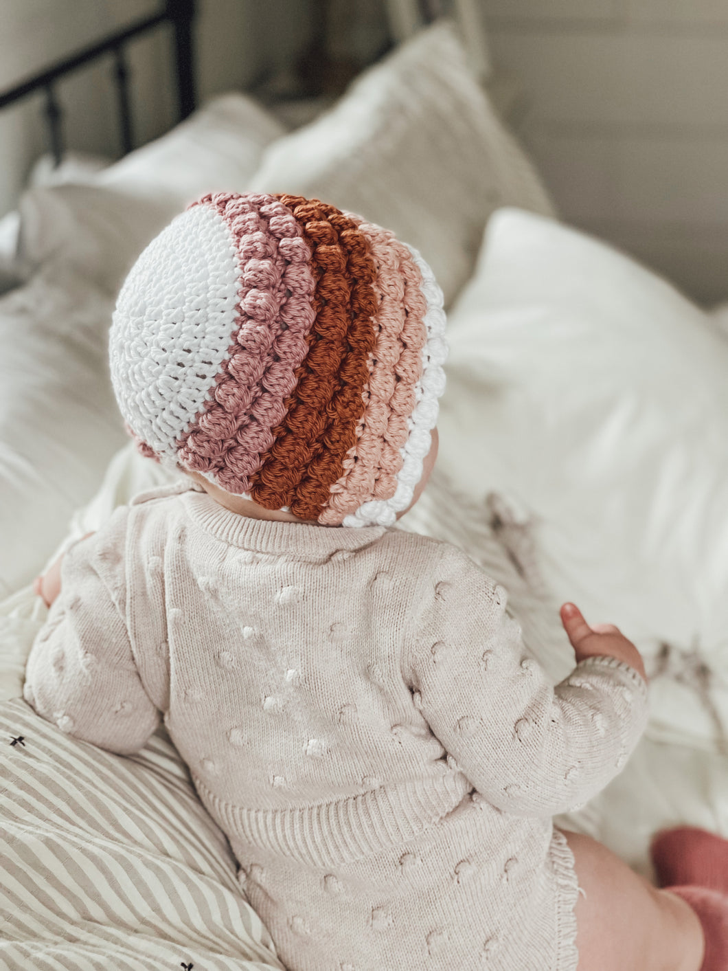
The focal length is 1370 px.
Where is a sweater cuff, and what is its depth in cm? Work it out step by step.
Pixel: (615, 667)
Opposite edges: (584, 657), (646, 683)
Size in the image = √((646 - 584)² + (683 - 657)²) = 67 px
Actual size ≈ 3.7 cm
Distance from the camera = focal length × actual size / size in the image = 1370 × 3.7 / 67 = 75.7 cm
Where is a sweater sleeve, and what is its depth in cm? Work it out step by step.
Pixel: (516, 700)
Opposite edges: (422, 611), (603, 785)
Size in the image = √((603 - 422)² + (785 - 611)²) = 251 px
Actual size ≈ 12.8 cm
Distance from the camera = focal length × actual size / size in the image = 1370 × 12.8 / 251 = 69.9 cm
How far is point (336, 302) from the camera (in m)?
0.657
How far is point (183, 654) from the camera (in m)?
0.724
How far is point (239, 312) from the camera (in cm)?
64.3
